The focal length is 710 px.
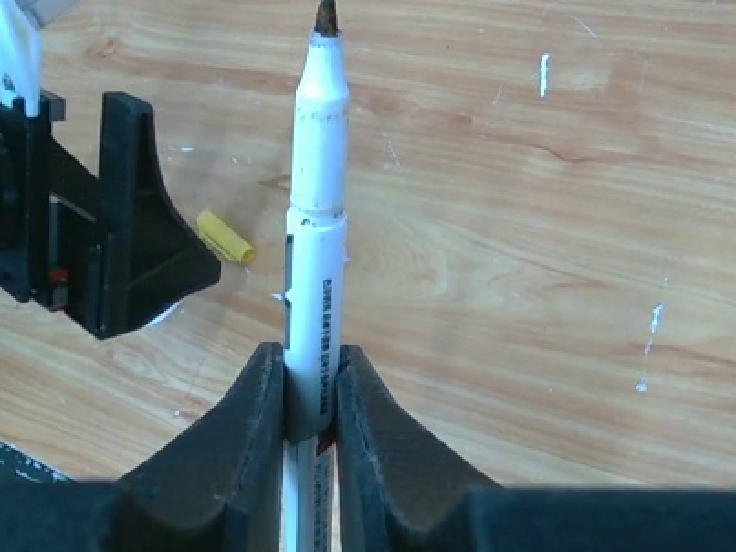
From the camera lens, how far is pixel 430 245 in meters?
0.38

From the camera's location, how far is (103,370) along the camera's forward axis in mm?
415

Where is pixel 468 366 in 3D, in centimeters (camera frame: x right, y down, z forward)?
(4.8, 4.4, 34.9)

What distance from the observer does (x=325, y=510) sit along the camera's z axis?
0.466 feet

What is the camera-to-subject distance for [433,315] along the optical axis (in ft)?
1.19

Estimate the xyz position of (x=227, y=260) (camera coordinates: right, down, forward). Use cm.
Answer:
(-8.3, -0.9, 41.1)

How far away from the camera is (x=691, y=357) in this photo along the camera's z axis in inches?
12.61

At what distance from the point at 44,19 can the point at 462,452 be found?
0.843ft

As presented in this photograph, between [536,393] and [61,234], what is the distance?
223mm

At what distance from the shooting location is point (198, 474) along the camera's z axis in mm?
81

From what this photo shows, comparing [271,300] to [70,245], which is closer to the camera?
[70,245]

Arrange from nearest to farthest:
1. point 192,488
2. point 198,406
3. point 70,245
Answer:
1. point 192,488
2. point 70,245
3. point 198,406

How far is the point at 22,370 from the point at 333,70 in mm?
404

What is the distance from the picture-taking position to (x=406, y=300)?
369mm

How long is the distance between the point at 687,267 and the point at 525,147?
9.9cm

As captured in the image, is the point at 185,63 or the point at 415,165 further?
the point at 185,63

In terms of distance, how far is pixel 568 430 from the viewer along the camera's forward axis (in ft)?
1.07

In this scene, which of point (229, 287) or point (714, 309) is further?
point (229, 287)

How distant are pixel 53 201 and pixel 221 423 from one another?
0.22 meters

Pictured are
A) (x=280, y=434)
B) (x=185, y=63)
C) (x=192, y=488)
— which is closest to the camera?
(x=192, y=488)

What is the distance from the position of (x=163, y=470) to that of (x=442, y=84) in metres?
0.35

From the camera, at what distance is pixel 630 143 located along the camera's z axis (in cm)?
35.9

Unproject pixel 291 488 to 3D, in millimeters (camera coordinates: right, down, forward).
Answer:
(-15, 41, 136)
